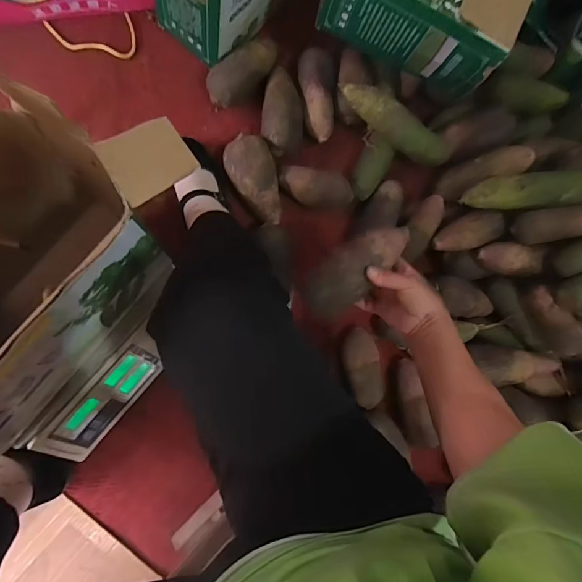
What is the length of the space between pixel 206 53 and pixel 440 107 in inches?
18.18

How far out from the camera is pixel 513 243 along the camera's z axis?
696 millimetres

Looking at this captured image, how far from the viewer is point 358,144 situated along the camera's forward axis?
76.6cm

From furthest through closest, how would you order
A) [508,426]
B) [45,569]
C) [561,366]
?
[561,366] > [45,569] > [508,426]

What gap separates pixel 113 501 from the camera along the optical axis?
66.2 centimetres

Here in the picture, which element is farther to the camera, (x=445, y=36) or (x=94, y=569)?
(x=94, y=569)

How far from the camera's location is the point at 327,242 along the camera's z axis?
751 mm

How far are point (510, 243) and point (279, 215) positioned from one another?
0.414m

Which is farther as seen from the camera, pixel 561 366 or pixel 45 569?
pixel 561 366

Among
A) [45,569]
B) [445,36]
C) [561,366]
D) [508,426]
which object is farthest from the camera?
[561,366]

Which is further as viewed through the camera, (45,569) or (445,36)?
(45,569)

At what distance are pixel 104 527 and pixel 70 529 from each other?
0.183ft

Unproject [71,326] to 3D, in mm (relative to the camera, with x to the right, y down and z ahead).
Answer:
(-235, 38, 420)

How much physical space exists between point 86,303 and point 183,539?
18.77 inches

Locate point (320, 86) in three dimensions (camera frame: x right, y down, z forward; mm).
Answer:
(55, -374, 717)

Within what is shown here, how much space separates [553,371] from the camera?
75.0 cm

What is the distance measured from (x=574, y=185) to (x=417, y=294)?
0.396m

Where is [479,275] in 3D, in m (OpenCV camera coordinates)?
(0.352, -0.028, 0.732)

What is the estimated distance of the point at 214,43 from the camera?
2.123 ft

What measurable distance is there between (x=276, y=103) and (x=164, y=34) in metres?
0.257

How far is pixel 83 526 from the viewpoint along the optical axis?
0.655 meters

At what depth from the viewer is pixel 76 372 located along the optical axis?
55.5 centimetres

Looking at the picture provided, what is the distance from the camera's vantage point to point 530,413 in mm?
712
